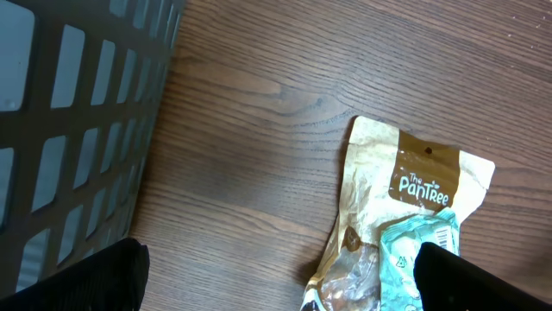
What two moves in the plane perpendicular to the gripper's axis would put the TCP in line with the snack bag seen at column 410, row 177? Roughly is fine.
right 12 centimetres and down 5 centimetres

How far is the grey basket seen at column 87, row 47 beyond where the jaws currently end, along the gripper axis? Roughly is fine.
4 centimetres

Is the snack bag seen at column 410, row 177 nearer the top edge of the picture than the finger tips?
yes

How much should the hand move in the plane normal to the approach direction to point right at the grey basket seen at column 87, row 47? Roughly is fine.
left 7 centimetres and up 6 centimetres

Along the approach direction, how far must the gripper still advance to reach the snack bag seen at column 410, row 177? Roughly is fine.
15 centimetres

